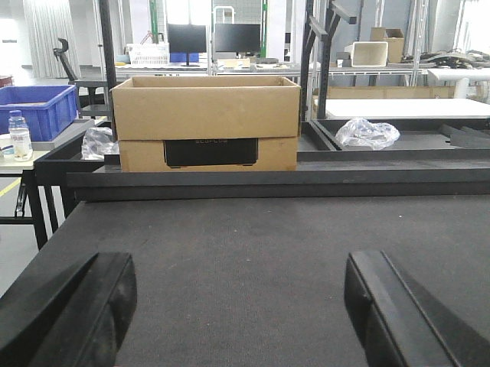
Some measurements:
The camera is 17 inches above the table.
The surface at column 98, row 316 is 15 inches above the table.
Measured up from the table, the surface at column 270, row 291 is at 0 inches.
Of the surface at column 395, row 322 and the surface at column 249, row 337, the surface at column 249, row 337 is lower.
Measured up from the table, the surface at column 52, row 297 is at 15 inches.
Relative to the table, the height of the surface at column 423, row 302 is 15 inches.
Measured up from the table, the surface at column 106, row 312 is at 14 inches.
